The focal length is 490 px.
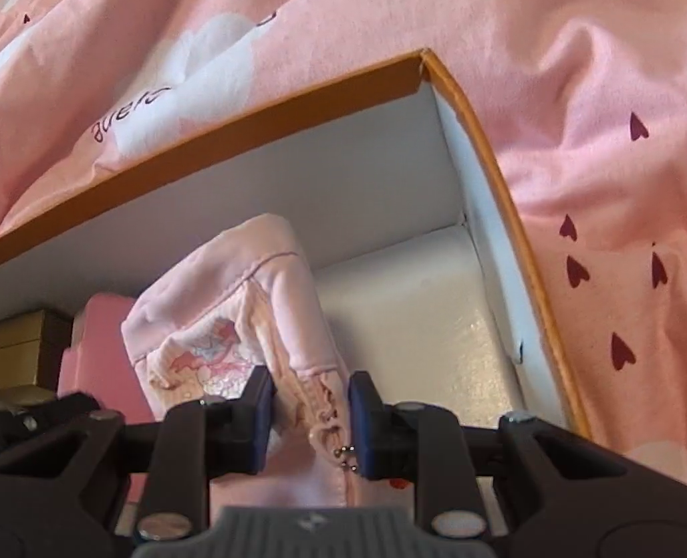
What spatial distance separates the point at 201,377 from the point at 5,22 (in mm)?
651

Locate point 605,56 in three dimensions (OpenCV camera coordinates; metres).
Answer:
(0.128, -0.106, 0.201)

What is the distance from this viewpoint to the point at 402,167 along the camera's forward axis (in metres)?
0.196

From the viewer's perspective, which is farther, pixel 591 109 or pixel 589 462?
pixel 591 109

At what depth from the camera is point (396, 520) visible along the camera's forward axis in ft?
0.190

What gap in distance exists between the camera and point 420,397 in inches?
8.62

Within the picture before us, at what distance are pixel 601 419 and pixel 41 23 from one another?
42.3 cm

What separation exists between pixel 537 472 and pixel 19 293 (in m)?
0.253

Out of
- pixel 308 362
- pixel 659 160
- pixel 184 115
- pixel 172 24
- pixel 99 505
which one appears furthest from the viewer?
pixel 172 24

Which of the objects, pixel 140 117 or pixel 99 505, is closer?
pixel 99 505

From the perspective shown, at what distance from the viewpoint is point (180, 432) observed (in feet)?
0.268

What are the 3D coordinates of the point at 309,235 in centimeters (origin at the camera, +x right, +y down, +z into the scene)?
(-1.5, -2.0, 22.7)

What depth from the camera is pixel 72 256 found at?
0.679 ft

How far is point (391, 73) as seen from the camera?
152 mm

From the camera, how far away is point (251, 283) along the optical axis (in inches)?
5.73

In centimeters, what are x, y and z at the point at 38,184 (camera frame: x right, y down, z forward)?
(-23.9, -7.4, 33.6)

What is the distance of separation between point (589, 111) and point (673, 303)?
0.327ft

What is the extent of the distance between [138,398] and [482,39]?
0.225m

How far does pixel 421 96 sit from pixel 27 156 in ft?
1.031

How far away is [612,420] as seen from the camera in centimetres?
17.3

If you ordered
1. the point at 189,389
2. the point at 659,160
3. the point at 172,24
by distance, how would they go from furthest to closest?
the point at 172,24 → the point at 659,160 → the point at 189,389

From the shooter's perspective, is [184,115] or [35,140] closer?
[184,115]

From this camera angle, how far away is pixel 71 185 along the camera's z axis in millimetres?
325
